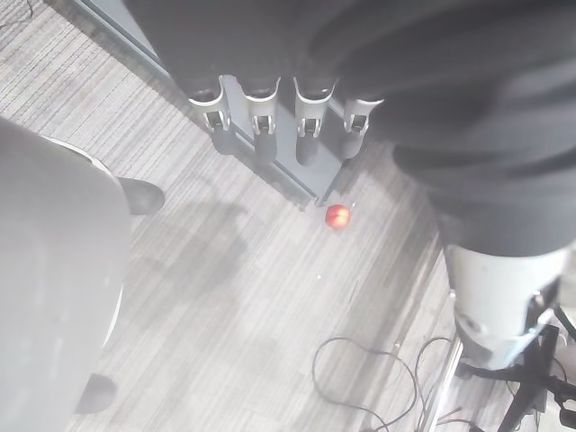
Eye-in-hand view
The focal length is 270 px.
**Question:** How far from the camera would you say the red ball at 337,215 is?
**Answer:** 710 mm.

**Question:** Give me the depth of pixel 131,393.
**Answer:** 564 mm.

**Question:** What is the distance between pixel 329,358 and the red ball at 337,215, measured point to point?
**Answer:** 399 mm.

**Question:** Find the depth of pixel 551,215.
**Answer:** 68 mm.

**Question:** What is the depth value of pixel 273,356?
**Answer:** 689 mm.

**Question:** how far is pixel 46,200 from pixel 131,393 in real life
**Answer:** 582 mm.

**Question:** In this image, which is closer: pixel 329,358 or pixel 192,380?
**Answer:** Pixel 192,380.

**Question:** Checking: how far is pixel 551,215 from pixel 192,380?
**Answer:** 712 mm.

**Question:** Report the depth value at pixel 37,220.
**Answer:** 148 mm.

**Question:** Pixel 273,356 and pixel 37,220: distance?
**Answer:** 643 mm.

